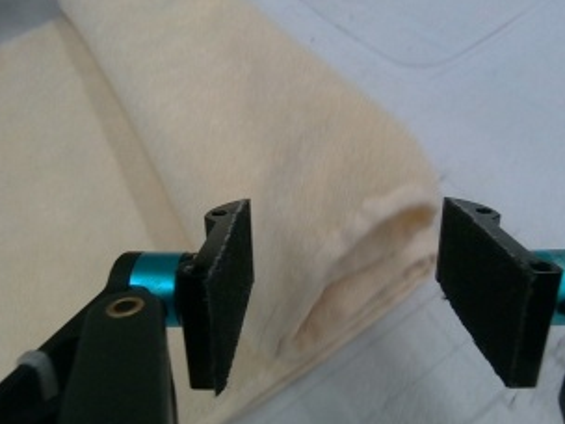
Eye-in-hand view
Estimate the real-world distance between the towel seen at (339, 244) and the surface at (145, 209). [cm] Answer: 12.5 cm
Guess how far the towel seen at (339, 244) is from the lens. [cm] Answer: 12.8 cm
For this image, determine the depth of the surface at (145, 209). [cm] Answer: 21.4 cm
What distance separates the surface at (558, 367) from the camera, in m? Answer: 0.128 m
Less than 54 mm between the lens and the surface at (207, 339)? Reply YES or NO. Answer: NO
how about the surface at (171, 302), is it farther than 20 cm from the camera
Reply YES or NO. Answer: NO
